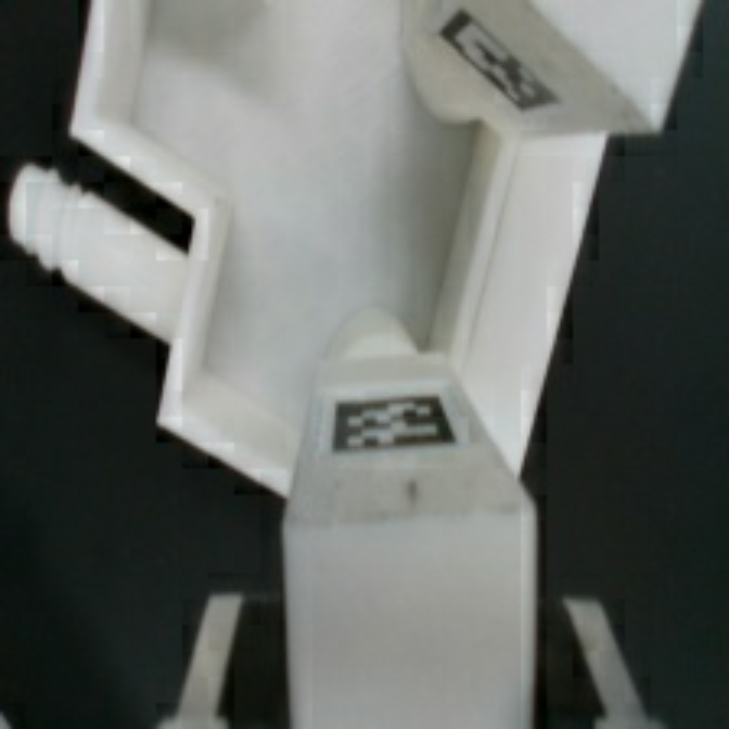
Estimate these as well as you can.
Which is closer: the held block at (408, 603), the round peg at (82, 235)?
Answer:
The held block is closest.
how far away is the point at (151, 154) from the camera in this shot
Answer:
About 138 mm.
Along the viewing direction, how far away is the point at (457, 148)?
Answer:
That's 154 mm.
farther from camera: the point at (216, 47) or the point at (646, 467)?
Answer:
The point at (646, 467) is more distant.
